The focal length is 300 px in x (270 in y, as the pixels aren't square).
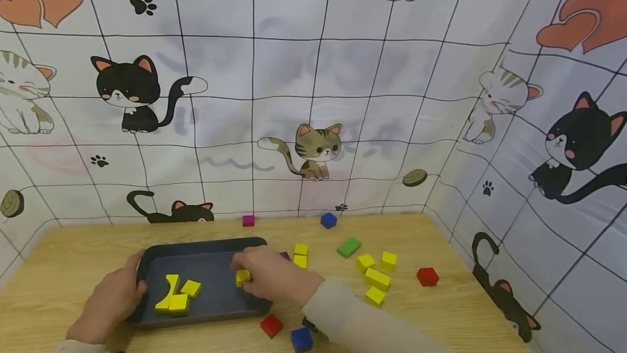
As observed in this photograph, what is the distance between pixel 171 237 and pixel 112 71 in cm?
43.9

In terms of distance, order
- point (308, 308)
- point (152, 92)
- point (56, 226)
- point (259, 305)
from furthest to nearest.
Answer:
point (56, 226), point (259, 305), point (152, 92), point (308, 308)

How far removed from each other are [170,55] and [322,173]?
0.42m

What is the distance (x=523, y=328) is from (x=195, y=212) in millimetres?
718

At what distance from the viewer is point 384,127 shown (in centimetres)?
66.9

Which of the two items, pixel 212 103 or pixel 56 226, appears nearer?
pixel 212 103

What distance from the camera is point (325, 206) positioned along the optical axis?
796 millimetres

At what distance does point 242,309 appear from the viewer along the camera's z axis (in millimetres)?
580

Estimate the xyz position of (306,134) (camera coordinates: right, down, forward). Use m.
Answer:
(-0.015, -0.101, 0.632)

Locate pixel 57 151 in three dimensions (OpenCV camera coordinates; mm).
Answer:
(-510, -55, 547)

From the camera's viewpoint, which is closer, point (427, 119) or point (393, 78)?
point (393, 78)

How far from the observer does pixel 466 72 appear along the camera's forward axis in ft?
1.96

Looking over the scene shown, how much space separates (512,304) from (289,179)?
0.51 metres

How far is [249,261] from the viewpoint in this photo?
50.7cm

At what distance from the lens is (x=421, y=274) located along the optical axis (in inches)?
26.88

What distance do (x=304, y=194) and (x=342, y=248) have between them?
16.8cm

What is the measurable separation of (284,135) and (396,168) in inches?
11.81

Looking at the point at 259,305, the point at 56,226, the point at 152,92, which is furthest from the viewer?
the point at 56,226

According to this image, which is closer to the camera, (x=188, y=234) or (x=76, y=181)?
(x=76, y=181)

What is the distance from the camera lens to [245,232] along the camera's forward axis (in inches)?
29.31

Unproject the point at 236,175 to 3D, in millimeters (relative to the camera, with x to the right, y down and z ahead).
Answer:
(-179, -1, 679)

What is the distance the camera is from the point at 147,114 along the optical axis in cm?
53.3

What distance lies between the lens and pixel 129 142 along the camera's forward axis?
56.4cm
